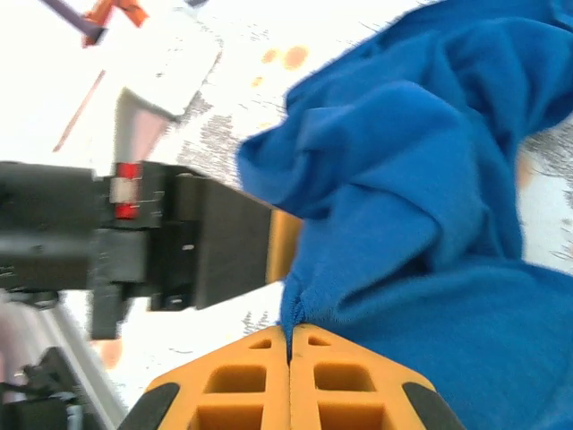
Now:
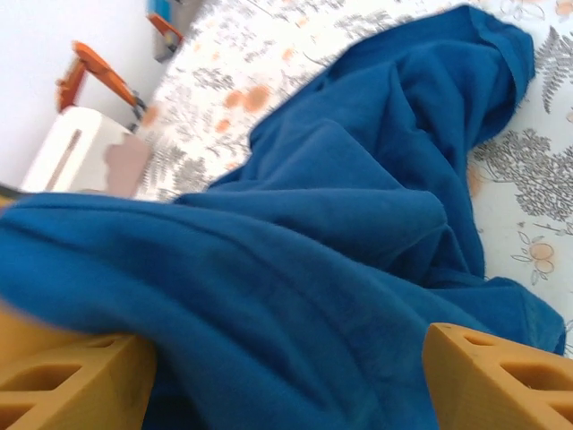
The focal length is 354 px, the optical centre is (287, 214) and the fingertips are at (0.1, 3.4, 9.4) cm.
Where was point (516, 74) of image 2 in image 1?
out of view
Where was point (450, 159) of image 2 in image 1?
[503, 146]
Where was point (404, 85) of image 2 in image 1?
[462, 61]
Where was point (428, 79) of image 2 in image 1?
[493, 57]
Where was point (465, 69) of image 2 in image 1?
[536, 51]
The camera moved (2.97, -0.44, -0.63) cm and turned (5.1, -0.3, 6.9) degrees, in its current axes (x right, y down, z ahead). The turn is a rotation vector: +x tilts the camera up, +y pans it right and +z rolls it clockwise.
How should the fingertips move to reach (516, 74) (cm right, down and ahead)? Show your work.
In image 1: out of view, so can't triangulate
Estimated depth ≈ 25.4 cm
Right of the camera ≈ 16.6 cm
Down from the camera ≈ -10.1 cm
From the fingertips = (right, down, depth) − fingertips = (16.6, -10.1, 25.4) − (0.1, 3.4, 9.4) = (16.5, -13.5, 16.0) cm
Between the fingers? no
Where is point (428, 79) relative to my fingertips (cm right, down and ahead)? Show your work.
In image 1: (493, 57)
Lens distortion: small
Corrected for the turn = (493, 57) rotated by (-5.1, 0.3, -6.9) degrees = (470, 70)
Parallax in x = 470 − 428 = 42 px
Pixels from centre = 470 − 287 = 183 px
Depth = (focal length × move right − pixels from centre × move ahead) / parallax = (354 × 2.97 − 183 × (-0.63)) / 42 = (1051.38 − (-115.29)) / 42 = 1166.67 / 42 = 27.8 cm
Right of the camera = (x − centre x) × depth / focal length = (428 − 287) × 27.8 / 354 = 11.1 cm
Down from the camera = (y − centre y) × depth / focal length = (79 − 214) × 27.8 / 354 = -10.6 cm
From the fingertips = (right, down, depth) − fingertips = (11.1, -10.6, 27.8) − (0.1, 3.4, 9.4) = (11.0, -14.0, 18.4) cm
Between the fingers? no
